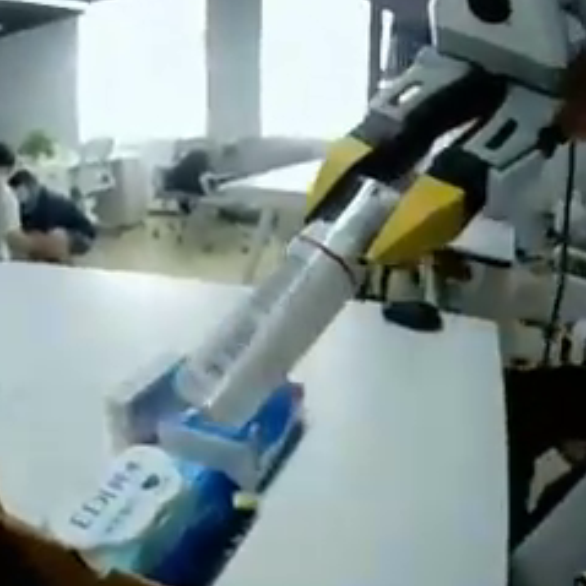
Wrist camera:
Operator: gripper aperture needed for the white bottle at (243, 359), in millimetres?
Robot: I'd estimate 29 millimetres.
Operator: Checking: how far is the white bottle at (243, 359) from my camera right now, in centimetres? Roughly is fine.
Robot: Depth: 20 centimetres.
